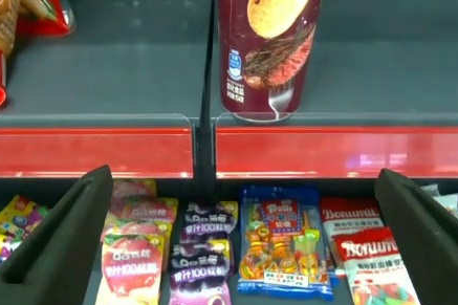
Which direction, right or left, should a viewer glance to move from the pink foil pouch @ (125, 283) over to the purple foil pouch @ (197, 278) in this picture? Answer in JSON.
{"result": "right"}

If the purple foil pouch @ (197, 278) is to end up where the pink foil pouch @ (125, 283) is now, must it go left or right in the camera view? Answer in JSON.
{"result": "left"}

